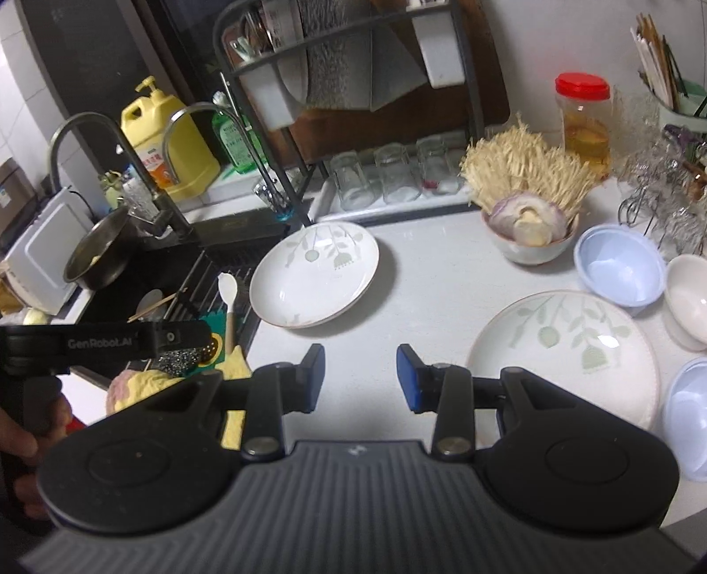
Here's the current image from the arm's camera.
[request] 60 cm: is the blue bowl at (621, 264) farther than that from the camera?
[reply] no
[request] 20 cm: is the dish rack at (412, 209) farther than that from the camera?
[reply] yes
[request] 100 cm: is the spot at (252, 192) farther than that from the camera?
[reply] no
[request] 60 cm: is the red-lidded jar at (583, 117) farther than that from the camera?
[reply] no
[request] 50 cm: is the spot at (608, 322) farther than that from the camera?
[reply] no
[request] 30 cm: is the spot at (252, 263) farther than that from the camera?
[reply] yes
